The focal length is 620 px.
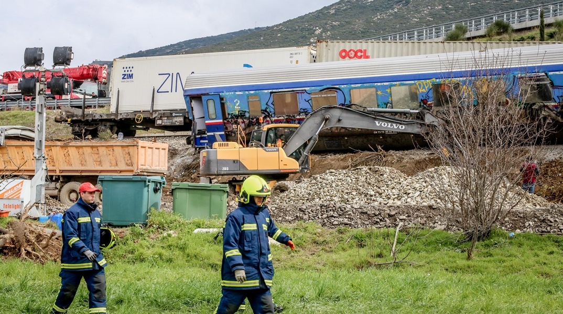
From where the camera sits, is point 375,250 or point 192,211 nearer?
point 375,250

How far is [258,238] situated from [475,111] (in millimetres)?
7850

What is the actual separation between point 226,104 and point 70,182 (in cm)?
631

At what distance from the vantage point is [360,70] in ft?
70.8

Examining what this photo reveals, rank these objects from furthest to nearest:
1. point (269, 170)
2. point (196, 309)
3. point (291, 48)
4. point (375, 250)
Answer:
point (291, 48) → point (269, 170) → point (375, 250) → point (196, 309)

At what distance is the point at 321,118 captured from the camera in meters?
19.5

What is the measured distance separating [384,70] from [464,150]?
10.2 m

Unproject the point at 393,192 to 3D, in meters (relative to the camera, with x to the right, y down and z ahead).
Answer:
(2.81, 0.90, 15.67)

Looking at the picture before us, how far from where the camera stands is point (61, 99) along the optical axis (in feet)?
129

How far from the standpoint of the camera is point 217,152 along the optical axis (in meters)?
17.8

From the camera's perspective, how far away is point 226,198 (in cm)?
1421

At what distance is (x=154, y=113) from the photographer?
28.2m

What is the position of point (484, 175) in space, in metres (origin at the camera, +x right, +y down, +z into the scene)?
(3.72, 0.33, 11.46)

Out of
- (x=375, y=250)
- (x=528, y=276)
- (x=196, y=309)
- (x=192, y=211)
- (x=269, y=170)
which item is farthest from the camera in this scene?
(x=269, y=170)

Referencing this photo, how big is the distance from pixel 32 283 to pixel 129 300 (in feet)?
5.70

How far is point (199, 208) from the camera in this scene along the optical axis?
14.1 meters

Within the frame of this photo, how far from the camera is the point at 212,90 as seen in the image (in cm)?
2300

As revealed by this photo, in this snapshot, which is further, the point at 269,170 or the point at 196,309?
the point at 269,170

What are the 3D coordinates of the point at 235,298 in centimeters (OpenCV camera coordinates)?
(-43, 131, 579)

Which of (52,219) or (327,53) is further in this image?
(327,53)

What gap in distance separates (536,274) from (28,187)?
10808 millimetres

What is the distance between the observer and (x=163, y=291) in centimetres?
755

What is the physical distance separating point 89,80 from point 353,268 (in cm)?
3203
